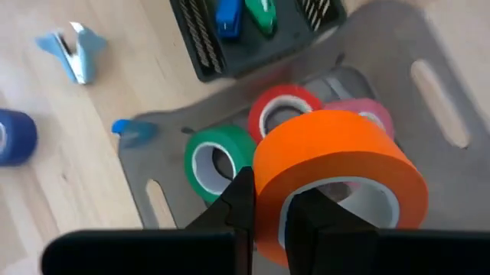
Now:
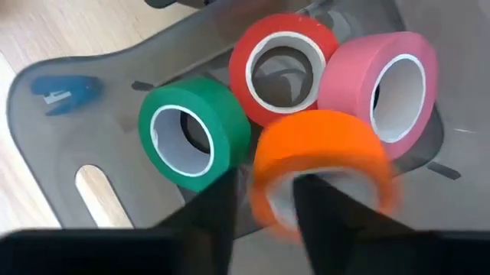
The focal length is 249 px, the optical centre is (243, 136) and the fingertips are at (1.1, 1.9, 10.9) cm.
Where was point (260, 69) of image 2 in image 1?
[270, 120]
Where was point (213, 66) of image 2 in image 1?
[238, 117]
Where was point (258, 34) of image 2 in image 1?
[269, 97]
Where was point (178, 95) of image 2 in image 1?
[216, 135]
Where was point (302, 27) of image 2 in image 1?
[299, 93]
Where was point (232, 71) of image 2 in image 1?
[250, 121]
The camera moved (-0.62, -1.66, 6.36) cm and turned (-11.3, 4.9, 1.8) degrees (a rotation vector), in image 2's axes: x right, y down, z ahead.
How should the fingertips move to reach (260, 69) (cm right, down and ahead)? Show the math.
Match in image 1: (270, 120)
Lens distortion: small
Corrected for the turn = (270, 120) rotated by (11.3, -4.9, -1.8) degrees = (248, 69)
Shift in x = 248 - 260 = -12 px
Pixels from centre = 248 - 243 = 5 px
Depth = (focal length * move right - pixels from centre * move ahead) / shift = (249 * (-0.62) - 5 * 6.36) / (-12) = (-154.38 - 31.8) / (-12) = -186.18 / (-12) = 15.5 cm
Right of the camera = (x - centre x) * depth / focal length = (260 - 243) * 15.5 / 249 = 1.1 cm
Down from the camera = (y - centre y) * depth / focal length = (69 - 136) * 15.5 / 249 = -4.2 cm
From the fingertips = (right, down, depth) - fingertips = (1.1, -4.2, 15.5) - (1.1, 1.9, 10.9) = (0.0, -6.1, 4.6) cm
Between the fingers? no
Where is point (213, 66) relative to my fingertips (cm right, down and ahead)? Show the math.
Match in image 1: (238, 117)
Lens distortion: small
Corrected for the turn = (238, 117) rotated by (11.3, -4.9, -1.8) degrees = (215, 66)
Shift in x = 215 - 213 = 2 px, too small to triangulate
Estimated depth: about 16.3 cm
Right of the camera = (x - centre x) * depth / focal length = (213 - 243) * 16.3 / 249 = -2.0 cm
Down from the camera = (y - centre y) * depth / focal length = (66 - 136) * 16.3 / 249 = -4.6 cm
From the fingertips = (right, down, depth) - fingertips = (-2.0, -4.6, 16.3) - (1.1, 1.9, 10.9) = (-3.1, -6.5, 5.4) cm
Between the fingers? no
